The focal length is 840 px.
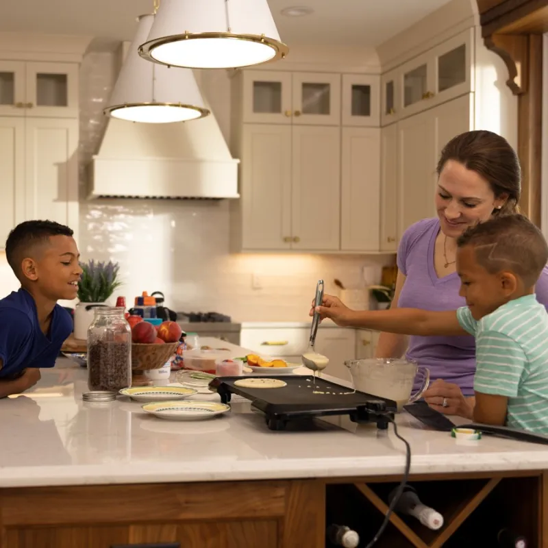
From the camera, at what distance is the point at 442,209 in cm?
215

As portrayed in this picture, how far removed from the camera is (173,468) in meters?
1.36

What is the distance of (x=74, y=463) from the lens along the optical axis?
4.48 feet

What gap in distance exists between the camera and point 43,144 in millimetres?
5465

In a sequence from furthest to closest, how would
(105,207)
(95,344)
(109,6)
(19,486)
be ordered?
(105,207), (109,6), (95,344), (19,486)

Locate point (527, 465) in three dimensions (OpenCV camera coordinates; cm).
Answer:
(44, 34, 146)

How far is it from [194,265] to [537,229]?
4472 mm

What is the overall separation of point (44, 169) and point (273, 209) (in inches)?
61.0

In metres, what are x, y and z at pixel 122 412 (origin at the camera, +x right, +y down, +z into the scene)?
(-0.34, 0.31, 1.87)

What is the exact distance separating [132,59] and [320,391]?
198 cm

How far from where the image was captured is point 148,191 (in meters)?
5.47

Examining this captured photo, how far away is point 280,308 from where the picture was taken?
6129mm

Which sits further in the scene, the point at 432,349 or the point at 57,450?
the point at 432,349

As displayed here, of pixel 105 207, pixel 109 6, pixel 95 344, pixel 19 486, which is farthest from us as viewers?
pixel 105 207

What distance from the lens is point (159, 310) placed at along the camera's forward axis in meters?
3.88

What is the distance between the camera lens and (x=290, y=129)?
5754 mm

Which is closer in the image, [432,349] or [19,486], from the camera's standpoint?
[19,486]

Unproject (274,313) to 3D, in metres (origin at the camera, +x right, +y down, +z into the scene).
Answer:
(0.00, 0.29, 6.13)

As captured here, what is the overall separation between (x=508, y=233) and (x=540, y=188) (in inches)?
124

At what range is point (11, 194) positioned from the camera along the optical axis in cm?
544

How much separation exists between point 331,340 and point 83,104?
92.7 inches

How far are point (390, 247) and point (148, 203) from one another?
1738 millimetres

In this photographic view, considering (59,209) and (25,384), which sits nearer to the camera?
(25,384)
